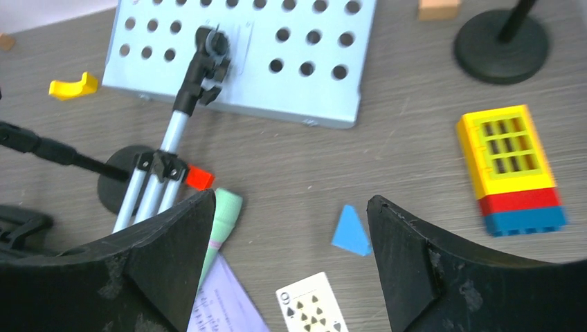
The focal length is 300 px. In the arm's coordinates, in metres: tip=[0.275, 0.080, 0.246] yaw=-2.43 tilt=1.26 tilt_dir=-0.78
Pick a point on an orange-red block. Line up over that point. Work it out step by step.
Orange-red block: pixel (536, 198)
Going straight down, the gripper lands at: (335, 245)
Error right in the picture ≈ 0.208 m
Error up in the picture ≈ 0.042 m
Picture right, in the arm's axes = (cos(yaw), sin(yaw)) = (cos(-2.43), sin(-2.43)) = (-0.757, -0.653)
Picture up, in the arm's axes = (-sin(yaw), cos(yaw)) = (0.653, -0.757)
Move = error right × picture right + error up × picture up = 0.208 × (-0.757, -0.653) + 0.042 × (0.653, -0.757) = (-0.130, -0.168) m
Target = tip + move = (0.275, 0.080) + (-0.130, -0.168) = (0.145, -0.088) m
Length of the move = √((-0.130)² + (-0.168)²) = 0.212 m
Lined up already (within 0.02 m)? 0.212 ≥ 0.02, so no
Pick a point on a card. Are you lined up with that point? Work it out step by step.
Card: pixel (311, 310)
Going straight down, the gripper lands at: (335, 245)
Error right in the picture ≈ -0.034 m
Error up in the picture ≈ -0.070 m
Picture right, in the arm's axes = (cos(yaw), sin(yaw)) = (cos(-2.43), sin(-2.43)) = (-0.757, -0.653)
Picture up, in the arm's axes = (-sin(yaw), cos(yaw)) = (0.653, -0.757)
Move = error right × picture right + error up × picture up = -0.034 × (-0.757, -0.653) + (-0.070) × (0.653, -0.757) = (-0.020, 0.075) m
Target = tip + move = (0.275, 0.080) + (-0.020, 0.075) = (0.255, 0.155) m
Length of the move = √((-0.020)² + 0.075²) = 0.078 m
Lined up (within 0.02 m)? 0.078 ≥ 0.02, so no
